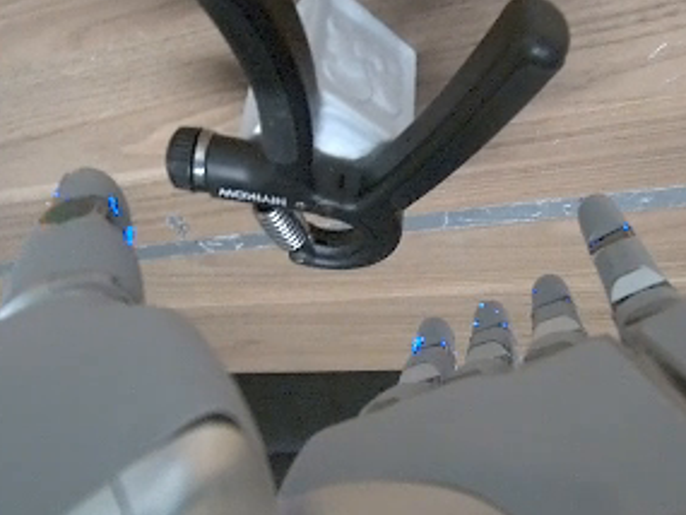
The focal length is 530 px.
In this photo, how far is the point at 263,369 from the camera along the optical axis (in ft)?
2.019

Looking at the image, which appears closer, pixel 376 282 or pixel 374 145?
pixel 374 145

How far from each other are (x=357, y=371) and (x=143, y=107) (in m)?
0.372

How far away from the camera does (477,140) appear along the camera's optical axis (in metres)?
0.163

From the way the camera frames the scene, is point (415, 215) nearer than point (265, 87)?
No

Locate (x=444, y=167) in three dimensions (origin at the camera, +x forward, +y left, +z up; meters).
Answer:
(0.176, -0.034, 0.028)

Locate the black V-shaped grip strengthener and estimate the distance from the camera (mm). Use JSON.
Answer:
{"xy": [379, 200], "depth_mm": 197}

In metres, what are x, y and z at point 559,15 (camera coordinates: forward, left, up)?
(0.137, -0.057, 0.059)

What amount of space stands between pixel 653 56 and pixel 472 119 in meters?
0.117

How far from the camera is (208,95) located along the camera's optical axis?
269 millimetres

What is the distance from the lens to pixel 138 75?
26.4cm

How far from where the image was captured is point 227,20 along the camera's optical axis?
0.140 meters

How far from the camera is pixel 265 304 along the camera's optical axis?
0.467 metres

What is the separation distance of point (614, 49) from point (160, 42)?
0.648 ft

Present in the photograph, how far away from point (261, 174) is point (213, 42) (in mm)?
84

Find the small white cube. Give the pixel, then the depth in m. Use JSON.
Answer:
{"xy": [352, 49], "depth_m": 0.201}

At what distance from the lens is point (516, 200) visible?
1.012 feet

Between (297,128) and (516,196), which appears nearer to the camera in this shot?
(297,128)

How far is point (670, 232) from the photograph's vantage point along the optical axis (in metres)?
0.314
